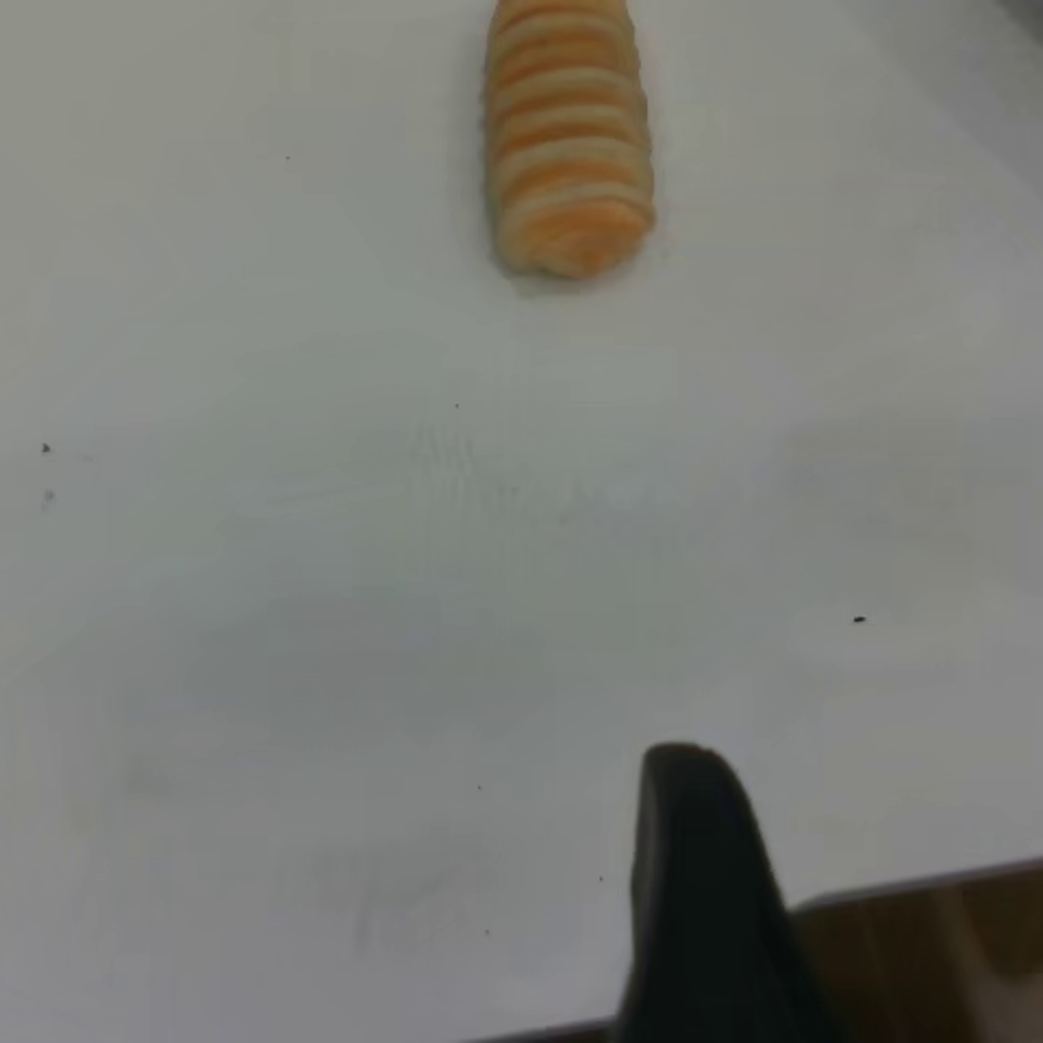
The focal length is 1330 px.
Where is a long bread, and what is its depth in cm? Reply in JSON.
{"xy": [570, 135], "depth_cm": 51.7}
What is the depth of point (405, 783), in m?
0.44
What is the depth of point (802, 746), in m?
0.45
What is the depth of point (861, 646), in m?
0.46
